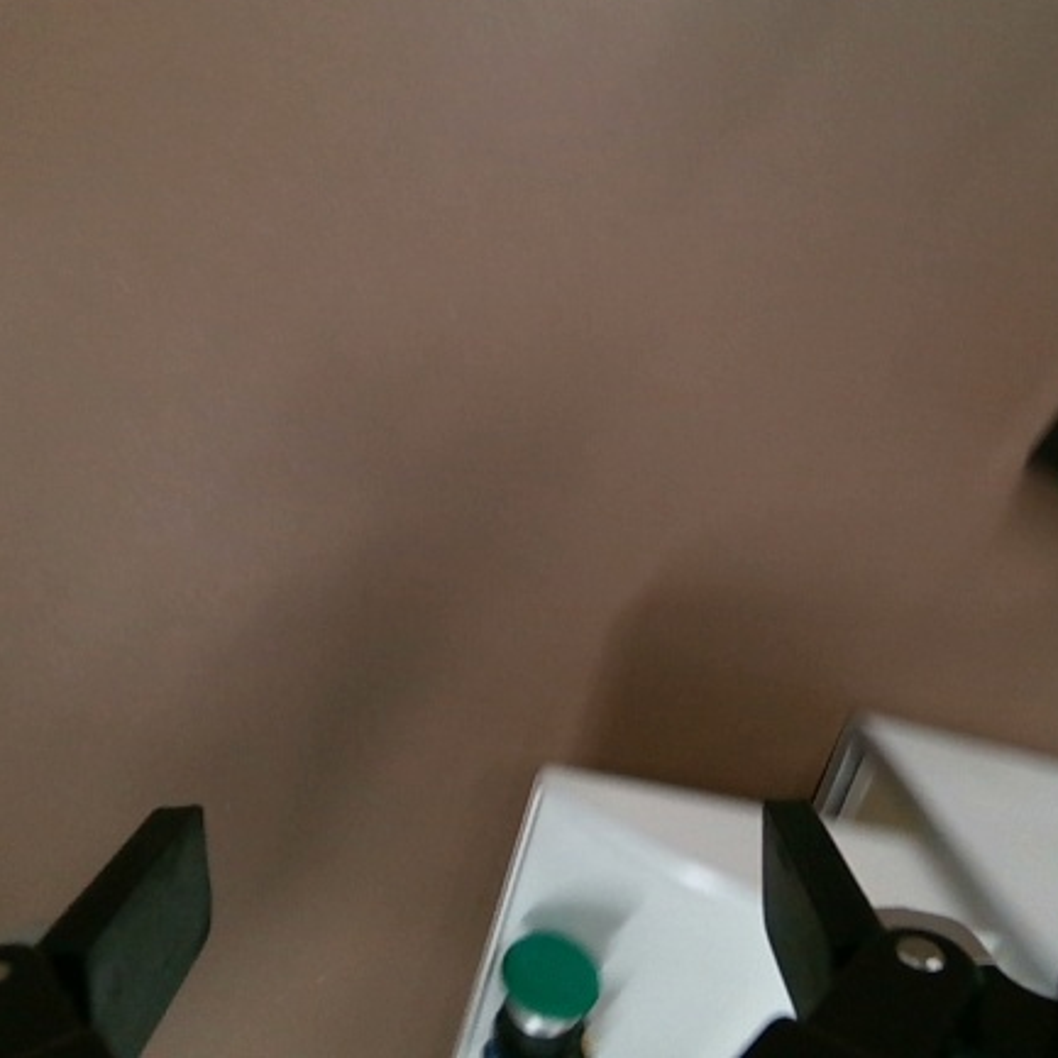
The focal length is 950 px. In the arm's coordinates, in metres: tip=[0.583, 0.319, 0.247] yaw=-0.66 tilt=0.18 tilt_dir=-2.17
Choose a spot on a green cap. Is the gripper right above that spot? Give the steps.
Green cap: pixel (555, 978)
Where the gripper would land: (510, 447)
Gap right in the picture ~ 0.016 m
Gap up in the picture ~ -0.219 m
Picture right, in the arm's axes = (cos(yaw), sin(yaw)) = (cos(-0.66), sin(-0.66)) = (0.790, -0.613)
Picture up, in the arm's axes = (-sin(yaw), cos(yaw)) = (0.613, 0.790)
Move = gap right * picture right + gap up * picture up = 0.016 * (0.790, -0.613) + (-0.219) * (0.613, 0.790) = (-0.122, -0.183) m
Target = tip + move = (0.583, 0.319) + (-0.122, -0.183) = (0.461, 0.136) m
Distance to move = sqrt((-0.122)**2 + (-0.183)**2) = 0.220 m
Lined up (within 0.02 m)? 0.220 >= 0.02, so no
